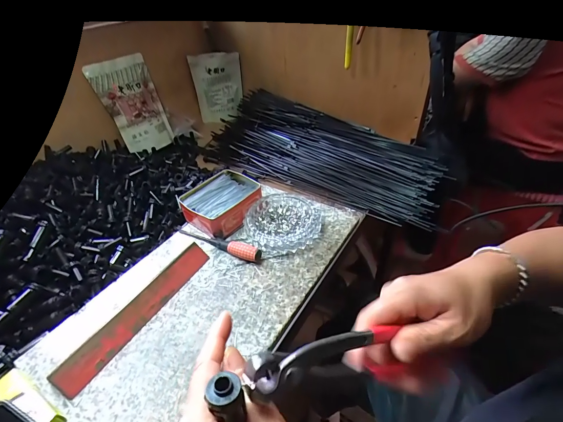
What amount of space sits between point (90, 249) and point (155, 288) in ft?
0.558

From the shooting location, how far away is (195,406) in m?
0.167

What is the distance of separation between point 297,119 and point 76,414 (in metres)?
0.710

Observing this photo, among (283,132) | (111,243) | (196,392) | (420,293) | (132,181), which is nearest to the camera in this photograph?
(196,392)

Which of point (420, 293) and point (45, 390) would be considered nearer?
point (420, 293)

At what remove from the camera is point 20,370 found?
36.8 cm

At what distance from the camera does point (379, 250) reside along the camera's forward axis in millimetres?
1287

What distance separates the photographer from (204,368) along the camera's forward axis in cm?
18.4

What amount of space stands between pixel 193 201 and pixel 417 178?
43.0cm

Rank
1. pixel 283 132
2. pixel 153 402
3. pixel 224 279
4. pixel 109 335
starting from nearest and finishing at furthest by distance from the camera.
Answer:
pixel 153 402 < pixel 109 335 < pixel 224 279 < pixel 283 132

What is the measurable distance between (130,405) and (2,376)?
0.166m

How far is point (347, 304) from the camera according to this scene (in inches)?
46.79

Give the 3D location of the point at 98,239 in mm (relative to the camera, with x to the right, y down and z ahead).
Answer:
(-314, 49, 524)

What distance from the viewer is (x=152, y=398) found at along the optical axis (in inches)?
13.20

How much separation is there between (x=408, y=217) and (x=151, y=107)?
25.66 inches

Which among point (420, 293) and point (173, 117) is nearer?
point (420, 293)

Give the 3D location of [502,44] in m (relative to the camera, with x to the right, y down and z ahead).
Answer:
(0.664, -0.500, 0.920)

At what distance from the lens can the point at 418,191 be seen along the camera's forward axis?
0.575m

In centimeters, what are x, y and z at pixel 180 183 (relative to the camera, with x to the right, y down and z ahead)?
(-20.2, -5.5, 61.4)

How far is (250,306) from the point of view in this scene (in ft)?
1.361

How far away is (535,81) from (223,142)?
0.962 meters

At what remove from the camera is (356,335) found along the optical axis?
20.9 centimetres

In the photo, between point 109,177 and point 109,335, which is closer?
point 109,335
